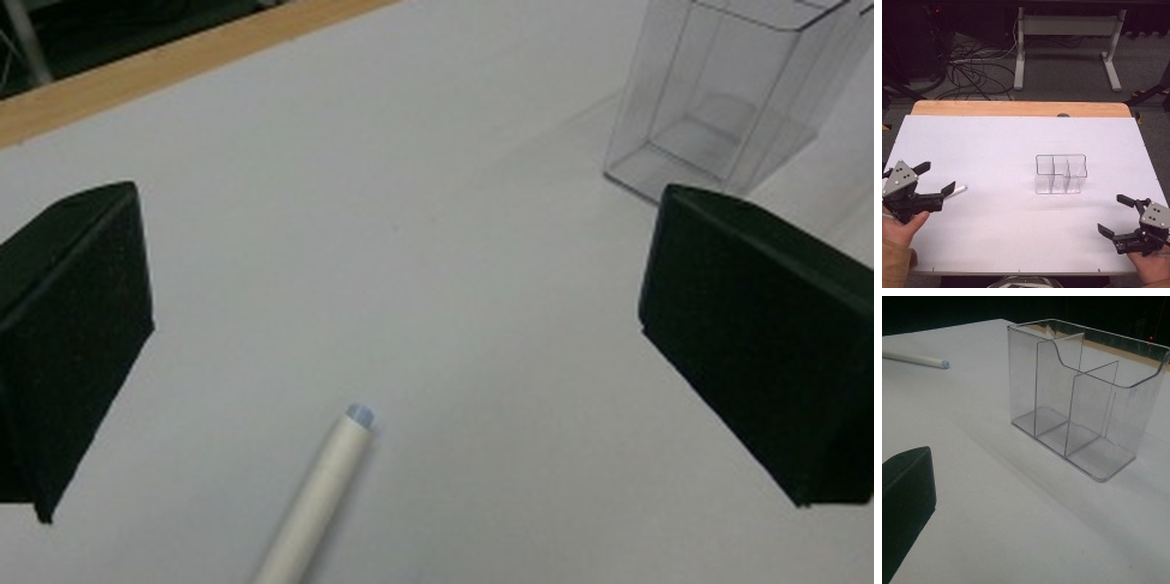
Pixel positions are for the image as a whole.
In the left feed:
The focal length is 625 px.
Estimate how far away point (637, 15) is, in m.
0.474
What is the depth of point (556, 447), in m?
0.224
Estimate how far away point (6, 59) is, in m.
1.731
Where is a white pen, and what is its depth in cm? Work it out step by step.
Location: (315, 501)
Edge pixels: (298, 493), (342, 514)
Apparent size = √((342 − 298)² + (514 − 493)²) = 49 px
Actual size ≈ 1.7 cm
Depth = focal length × actual size ÷ apparent size = 625 × 1.7 ÷ 49 = 21.7 cm
